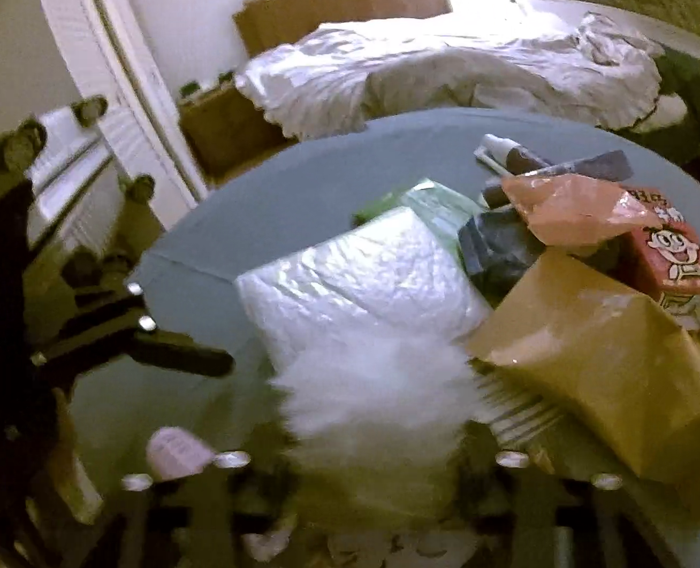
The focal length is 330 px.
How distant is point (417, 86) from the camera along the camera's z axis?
48.0cm

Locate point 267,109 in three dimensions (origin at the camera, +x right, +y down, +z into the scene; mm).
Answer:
(-423, -891, 1480)

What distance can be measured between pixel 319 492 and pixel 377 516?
17 millimetres

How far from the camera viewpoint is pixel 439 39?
135.6 centimetres

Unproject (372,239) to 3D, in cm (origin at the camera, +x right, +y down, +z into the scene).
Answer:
(1.1, -2.3, 16.6)

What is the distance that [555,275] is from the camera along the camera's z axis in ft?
0.397

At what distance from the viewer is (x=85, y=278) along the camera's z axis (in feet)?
1.074

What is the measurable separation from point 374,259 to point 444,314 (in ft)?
0.143

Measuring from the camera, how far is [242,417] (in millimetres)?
145

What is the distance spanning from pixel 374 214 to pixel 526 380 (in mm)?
143

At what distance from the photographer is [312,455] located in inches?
2.97

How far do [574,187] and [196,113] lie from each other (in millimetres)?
1992

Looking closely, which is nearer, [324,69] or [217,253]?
[217,253]

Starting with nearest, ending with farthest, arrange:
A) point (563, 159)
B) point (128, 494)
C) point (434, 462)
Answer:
point (128, 494), point (434, 462), point (563, 159)

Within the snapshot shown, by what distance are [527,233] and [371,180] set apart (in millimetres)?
139

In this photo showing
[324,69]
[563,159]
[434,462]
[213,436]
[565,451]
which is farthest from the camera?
[324,69]

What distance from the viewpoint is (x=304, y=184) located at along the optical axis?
273mm

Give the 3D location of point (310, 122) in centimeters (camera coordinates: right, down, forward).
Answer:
(-14.2, -56.0, 104.4)

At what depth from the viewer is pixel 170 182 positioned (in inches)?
44.56

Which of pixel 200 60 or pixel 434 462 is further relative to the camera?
pixel 200 60

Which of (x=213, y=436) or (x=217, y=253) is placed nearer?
(x=213, y=436)

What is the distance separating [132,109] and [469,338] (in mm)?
1361

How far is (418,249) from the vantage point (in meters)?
0.158
